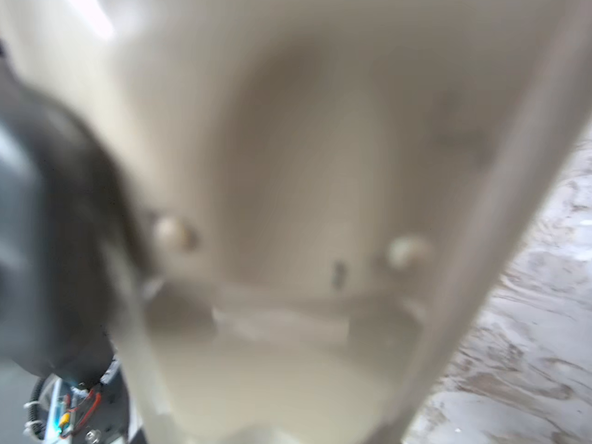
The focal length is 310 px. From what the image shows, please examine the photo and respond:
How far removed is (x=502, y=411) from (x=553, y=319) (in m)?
0.092

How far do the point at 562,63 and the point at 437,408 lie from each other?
27.8 cm

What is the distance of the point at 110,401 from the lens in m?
0.352

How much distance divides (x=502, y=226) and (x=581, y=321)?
0.303m

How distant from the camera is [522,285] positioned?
31.7cm

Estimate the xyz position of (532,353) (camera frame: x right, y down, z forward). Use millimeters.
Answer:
(191, 101, 273)

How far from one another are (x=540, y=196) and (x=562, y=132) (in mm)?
11

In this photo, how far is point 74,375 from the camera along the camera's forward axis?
349 millimetres

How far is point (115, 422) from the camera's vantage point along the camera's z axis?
1.082 feet

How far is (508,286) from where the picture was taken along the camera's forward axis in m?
0.320

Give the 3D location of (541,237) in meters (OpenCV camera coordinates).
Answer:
(0.249, 0.016, 0.348)

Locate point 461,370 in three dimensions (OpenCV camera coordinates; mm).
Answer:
(138, 119, 278)

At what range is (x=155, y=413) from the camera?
0.186ft

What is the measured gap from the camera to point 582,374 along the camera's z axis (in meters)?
0.255

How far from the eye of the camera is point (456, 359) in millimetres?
286

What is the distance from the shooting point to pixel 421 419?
260 millimetres
